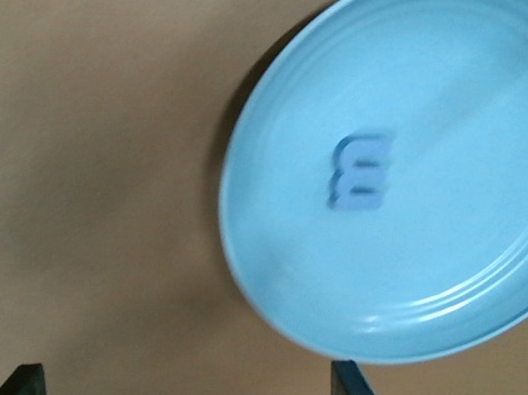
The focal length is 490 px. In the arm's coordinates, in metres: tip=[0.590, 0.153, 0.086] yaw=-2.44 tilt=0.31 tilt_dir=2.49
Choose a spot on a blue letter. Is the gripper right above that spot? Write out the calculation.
Blue letter: at (363, 170)
Where the gripper would land: (186, 239)
Offset right in the picture ~ 0.084 m
Offset up in the picture ~ 0.038 m
Picture right, in the arm's axes = (cos(yaw), sin(yaw)) = (cos(-2.44), sin(-2.44)) = (-0.764, -0.645)
Picture up, in the arm's axes = (-sin(yaw), cos(yaw)) = (0.645, -0.764)
Move = offset right * picture right + offset up * picture up = 0.084 * (-0.764, -0.645) + 0.038 * (0.645, -0.764) = (-0.040, -0.083) m
New position = tip + move = (0.590, 0.153) + (-0.040, -0.083) = (0.550, 0.070) m
Distance to move = sqrt((-0.040)**2 + (-0.083)**2) = 0.092 m
Lined up (within 0.02 m)? 0.092 >= 0.02, so no
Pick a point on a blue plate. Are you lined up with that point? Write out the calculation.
Blue plate: at (519, 266)
Where the gripper would land: (186, 239)
Offset right in the picture ~ 0.178 m
Offset up in the picture ~ -0.021 m
Picture right, in the arm's axes = (cos(yaw), sin(yaw)) = (cos(-2.44), sin(-2.44)) = (-0.764, -0.645)
Picture up, in the arm's axes = (-sin(yaw), cos(yaw)) = (0.645, -0.764)
Move = offset right * picture right + offset up * picture up = 0.178 * (-0.764, -0.645) + (-0.021) * (0.645, -0.764) = (-0.150, -0.099) m
New position = tip + move = (0.590, 0.153) + (-0.150, -0.099) = (0.440, 0.054) m
Distance to move = sqrt((-0.150)**2 + (-0.099)**2) = 0.180 m
Lined up (within 0.02 m)? 0.180 >= 0.02, so no
